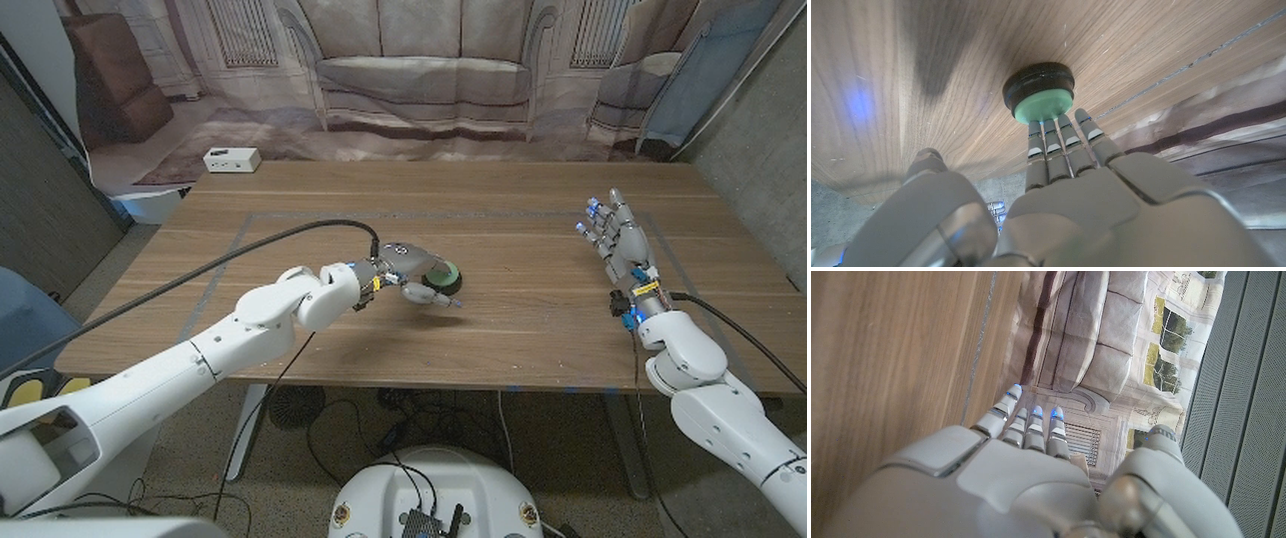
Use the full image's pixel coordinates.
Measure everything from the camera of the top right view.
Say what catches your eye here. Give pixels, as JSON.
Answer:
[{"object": "green button", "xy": [1042, 94]}]

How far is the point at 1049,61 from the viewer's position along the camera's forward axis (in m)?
0.131
